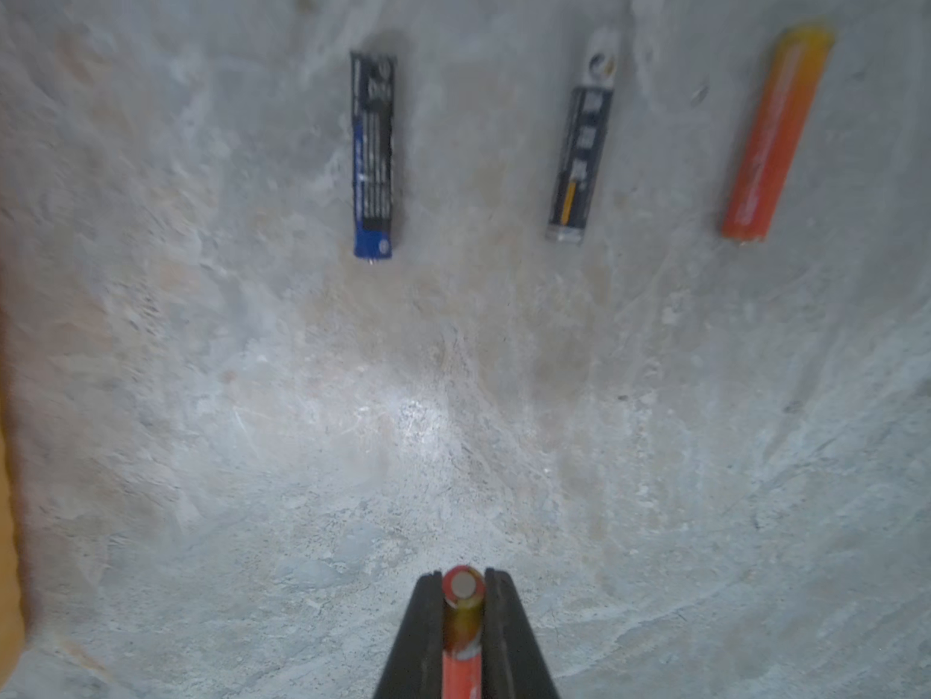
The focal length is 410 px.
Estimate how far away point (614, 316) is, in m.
0.123
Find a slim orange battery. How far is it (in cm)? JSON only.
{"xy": [805, 44], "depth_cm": 9.2}
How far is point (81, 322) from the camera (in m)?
0.122
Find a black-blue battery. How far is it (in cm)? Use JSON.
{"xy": [372, 69], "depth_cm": 9.4}
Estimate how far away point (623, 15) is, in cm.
9.7
